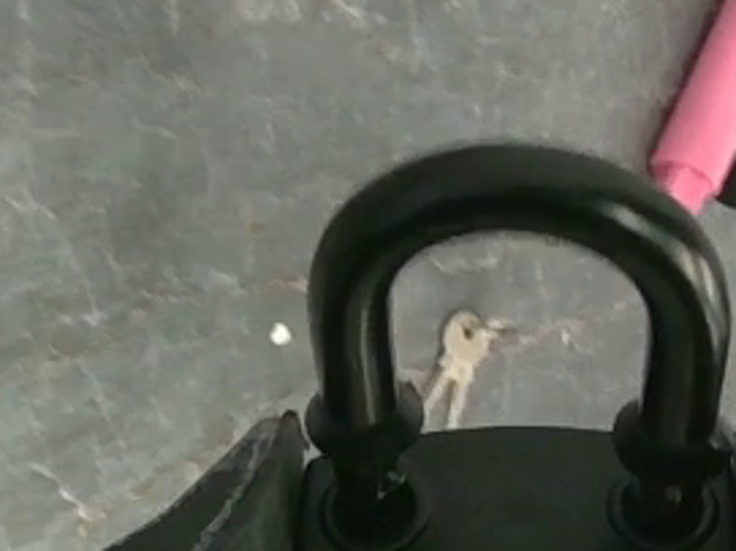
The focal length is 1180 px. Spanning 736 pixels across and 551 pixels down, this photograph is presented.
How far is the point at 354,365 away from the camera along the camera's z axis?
126 millimetres

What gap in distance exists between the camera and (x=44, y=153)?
0.302 m

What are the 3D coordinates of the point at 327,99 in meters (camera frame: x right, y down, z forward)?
(-0.011, -0.053, 0.365)

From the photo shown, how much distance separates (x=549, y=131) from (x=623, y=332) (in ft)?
0.372

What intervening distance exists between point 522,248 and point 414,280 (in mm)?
62

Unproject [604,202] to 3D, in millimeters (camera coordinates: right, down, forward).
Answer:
(24, -7, 116)

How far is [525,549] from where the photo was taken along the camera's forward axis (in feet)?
0.440

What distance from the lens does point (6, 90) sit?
292 mm

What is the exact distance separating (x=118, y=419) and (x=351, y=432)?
0.689 feet

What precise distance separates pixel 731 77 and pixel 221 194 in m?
0.263

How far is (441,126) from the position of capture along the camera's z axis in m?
0.407

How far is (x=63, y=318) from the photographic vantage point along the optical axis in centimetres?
31.3

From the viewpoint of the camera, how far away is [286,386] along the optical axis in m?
0.373

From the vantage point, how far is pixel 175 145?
32.8 centimetres

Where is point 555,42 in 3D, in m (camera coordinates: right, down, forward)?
(0.072, -0.089, 0.447)

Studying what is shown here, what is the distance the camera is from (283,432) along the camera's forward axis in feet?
0.463
